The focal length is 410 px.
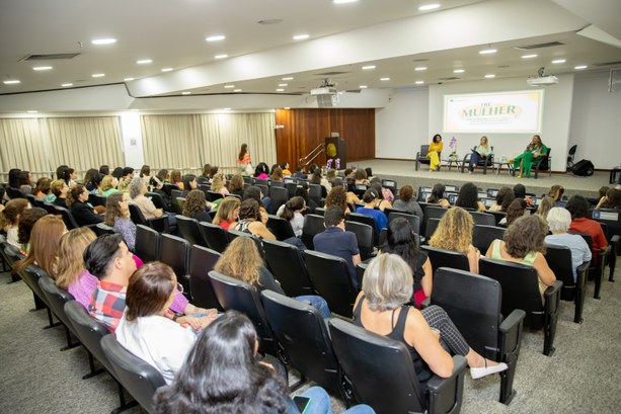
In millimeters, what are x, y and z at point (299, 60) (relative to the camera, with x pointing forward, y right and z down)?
(7668, -206, -2715)

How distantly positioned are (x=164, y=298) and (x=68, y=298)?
40.2 inches

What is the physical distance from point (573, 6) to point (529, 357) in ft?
9.81

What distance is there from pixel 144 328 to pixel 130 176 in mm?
7748

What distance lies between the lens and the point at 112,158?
1313 cm

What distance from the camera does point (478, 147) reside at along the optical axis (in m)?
14.7

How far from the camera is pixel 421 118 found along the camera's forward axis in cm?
1822

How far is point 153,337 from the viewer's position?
204cm

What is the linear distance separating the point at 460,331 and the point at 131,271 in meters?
2.32

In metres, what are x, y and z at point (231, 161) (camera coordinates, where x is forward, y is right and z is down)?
(16.06, -3.06, -1.77)

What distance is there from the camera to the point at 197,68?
31.8ft

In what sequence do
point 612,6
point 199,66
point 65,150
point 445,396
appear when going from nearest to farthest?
point 445,396 < point 612,6 < point 199,66 < point 65,150

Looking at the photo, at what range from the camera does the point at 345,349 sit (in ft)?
6.77

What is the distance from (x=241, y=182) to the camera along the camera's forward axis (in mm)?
7605

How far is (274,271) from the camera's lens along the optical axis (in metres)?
4.17

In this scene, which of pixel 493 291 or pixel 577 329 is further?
pixel 577 329

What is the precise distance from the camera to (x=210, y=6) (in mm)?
4176

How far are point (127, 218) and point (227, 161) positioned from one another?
11.2 m

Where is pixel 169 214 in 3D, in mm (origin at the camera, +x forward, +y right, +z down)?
(7289, -2474, 125)

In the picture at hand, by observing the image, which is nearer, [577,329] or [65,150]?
[577,329]

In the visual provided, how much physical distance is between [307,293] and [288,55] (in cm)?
537

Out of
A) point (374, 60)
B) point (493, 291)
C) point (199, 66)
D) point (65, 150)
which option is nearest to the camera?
point (493, 291)

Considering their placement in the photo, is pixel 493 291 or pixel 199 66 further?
pixel 199 66
